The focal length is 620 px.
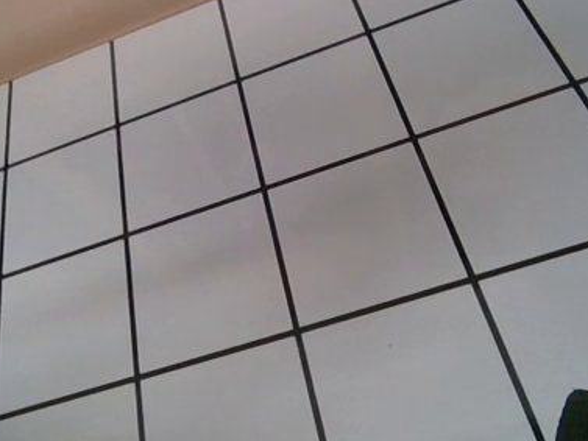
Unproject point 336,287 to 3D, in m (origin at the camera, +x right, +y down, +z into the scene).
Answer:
(0.024, 0.038, 0.358)

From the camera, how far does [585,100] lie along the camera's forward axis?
0.375 m

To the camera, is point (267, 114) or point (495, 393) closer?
point (495, 393)

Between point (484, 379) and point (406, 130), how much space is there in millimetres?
161

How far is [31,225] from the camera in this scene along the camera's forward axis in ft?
1.440

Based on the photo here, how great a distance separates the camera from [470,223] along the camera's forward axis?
35.6 cm

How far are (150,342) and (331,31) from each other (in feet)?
0.839

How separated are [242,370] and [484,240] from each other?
0.500ft

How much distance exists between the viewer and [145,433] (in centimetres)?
34.4

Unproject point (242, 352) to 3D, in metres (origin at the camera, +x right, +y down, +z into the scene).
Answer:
(-0.030, 0.075, 0.352)

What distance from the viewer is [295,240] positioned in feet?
1.243

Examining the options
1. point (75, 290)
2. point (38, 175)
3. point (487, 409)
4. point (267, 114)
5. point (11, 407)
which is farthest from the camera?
point (38, 175)

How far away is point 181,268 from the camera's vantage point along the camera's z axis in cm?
38.9

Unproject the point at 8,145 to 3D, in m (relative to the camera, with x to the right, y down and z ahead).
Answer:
(-0.233, -0.061, 0.485)

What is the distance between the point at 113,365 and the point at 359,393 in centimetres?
15.0

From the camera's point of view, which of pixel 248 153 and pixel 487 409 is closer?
pixel 487 409

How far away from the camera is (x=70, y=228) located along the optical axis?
428 millimetres

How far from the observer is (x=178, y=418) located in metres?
0.344

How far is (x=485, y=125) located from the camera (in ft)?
1.259

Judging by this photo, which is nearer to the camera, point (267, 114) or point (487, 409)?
point (487, 409)

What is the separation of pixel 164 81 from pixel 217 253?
0.536ft

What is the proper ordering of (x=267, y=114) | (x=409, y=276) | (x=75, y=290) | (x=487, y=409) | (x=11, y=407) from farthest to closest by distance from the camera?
1. (x=267, y=114)
2. (x=75, y=290)
3. (x=11, y=407)
4. (x=409, y=276)
5. (x=487, y=409)

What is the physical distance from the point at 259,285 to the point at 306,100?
0.455 ft
